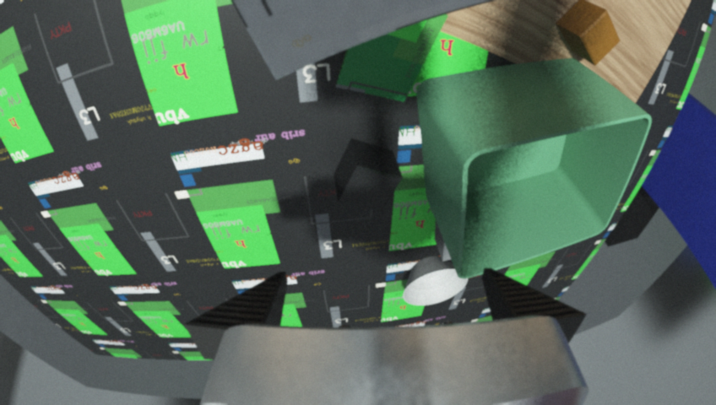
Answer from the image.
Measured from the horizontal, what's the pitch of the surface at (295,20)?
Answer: around 0°
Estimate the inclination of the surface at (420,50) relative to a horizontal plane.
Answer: around 10°
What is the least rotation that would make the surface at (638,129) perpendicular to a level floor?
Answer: around 0°
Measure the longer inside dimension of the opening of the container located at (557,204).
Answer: around 15.6 centimeters
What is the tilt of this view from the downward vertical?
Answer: around 45°
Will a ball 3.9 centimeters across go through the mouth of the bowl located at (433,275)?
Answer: yes
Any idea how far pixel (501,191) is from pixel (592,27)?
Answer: around 18.8 centimeters
